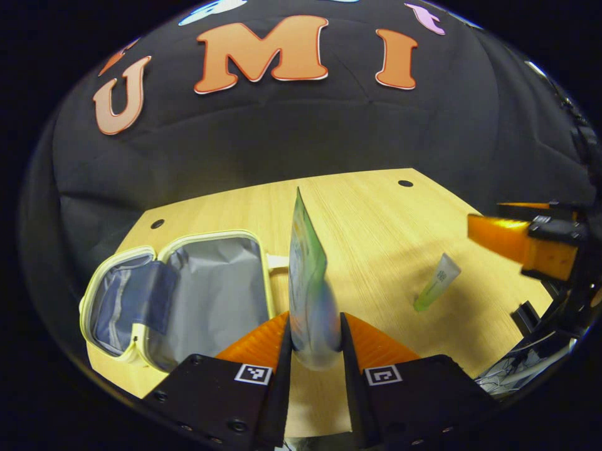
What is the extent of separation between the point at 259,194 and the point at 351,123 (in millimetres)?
406

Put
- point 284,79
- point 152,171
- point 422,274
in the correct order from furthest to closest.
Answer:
1. point 152,171
2. point 284,79
3. point 422,274

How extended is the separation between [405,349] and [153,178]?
81.2 cm

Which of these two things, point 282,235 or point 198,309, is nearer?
point 198,309

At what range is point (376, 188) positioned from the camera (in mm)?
610

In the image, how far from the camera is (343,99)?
19.86 inches

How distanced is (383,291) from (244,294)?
0.784 ft

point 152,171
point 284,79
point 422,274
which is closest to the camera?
point 422,274

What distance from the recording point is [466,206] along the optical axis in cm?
48.6

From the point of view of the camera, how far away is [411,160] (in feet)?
2.27

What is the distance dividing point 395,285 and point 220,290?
0.32m

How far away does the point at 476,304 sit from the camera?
0.763ft

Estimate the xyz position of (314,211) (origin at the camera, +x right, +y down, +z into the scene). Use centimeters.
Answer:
(3.6, -4.3, 53.0)

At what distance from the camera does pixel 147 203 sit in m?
0.63

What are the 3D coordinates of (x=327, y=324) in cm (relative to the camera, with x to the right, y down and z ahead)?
(1.3, 6.2, 9.8)

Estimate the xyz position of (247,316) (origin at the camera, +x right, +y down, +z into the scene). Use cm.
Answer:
(-8.8, 16.3, 28.3)

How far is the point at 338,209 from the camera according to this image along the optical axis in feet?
1.72

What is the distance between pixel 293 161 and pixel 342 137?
0.620 feet

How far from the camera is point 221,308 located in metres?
0.30

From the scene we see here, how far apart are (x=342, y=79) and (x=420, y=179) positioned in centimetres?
50.2

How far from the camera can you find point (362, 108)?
1.734ft

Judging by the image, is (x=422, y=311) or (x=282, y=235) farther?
(x=282, y=235)
